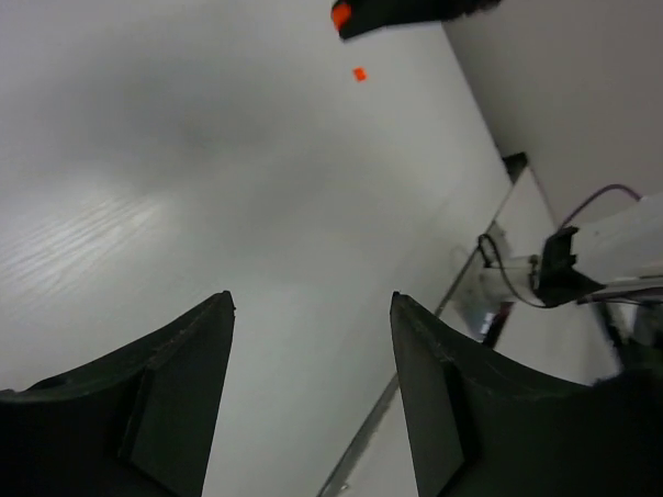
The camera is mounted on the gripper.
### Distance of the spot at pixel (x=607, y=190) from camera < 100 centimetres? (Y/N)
Y

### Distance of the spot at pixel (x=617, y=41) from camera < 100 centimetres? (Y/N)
Y

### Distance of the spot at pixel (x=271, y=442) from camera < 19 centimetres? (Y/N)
N

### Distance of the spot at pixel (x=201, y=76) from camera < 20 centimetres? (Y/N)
N

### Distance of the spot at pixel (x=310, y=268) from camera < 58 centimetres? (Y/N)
Y

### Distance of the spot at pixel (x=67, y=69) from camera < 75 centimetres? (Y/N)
Y

